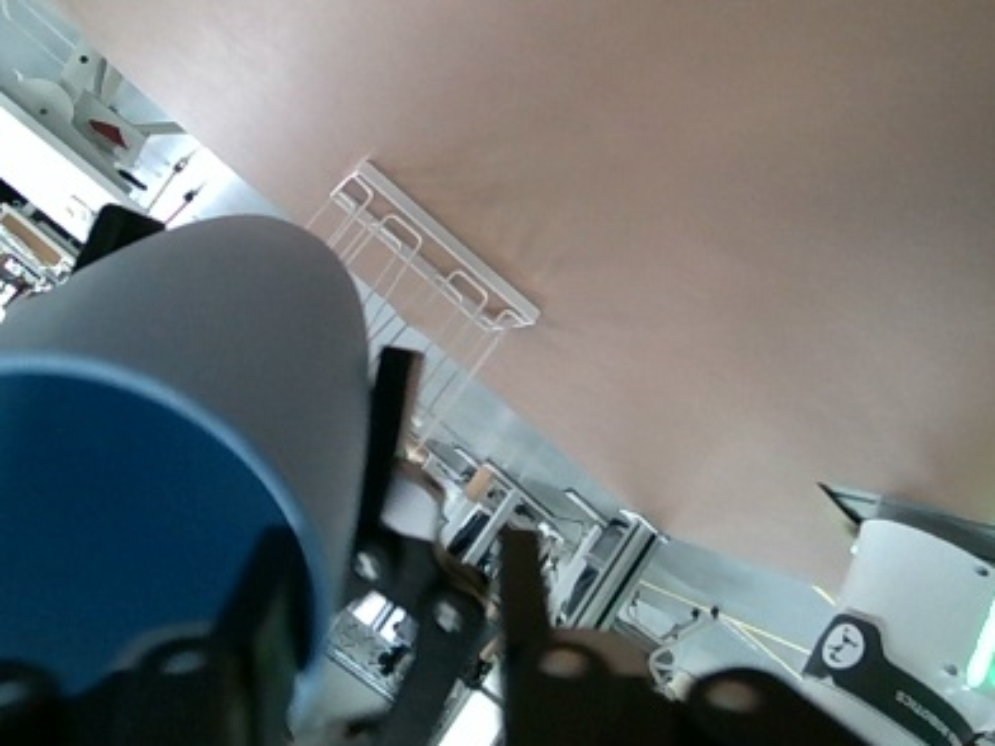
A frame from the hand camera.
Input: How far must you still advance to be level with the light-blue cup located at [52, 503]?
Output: About 3.0 cm.
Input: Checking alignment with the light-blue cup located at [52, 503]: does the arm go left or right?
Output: Left!
